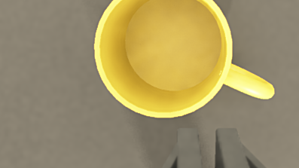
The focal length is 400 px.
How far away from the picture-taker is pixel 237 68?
0.947ft

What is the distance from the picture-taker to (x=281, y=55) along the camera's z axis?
305mm

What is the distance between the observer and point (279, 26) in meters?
0.302

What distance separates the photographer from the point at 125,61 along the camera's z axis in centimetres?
30.5

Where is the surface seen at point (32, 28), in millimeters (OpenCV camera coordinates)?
(-94, -44, 329)

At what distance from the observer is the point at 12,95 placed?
0.340m

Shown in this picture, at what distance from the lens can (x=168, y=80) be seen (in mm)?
316

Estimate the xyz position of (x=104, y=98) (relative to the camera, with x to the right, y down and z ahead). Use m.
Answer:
(-0.036, 0.012, 0.330)

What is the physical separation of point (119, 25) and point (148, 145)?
0.106m

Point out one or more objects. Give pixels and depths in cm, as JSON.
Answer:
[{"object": "mug", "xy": [168, 51], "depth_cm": 31.3}]

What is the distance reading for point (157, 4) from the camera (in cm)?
30.8

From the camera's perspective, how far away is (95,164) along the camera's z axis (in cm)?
34.0
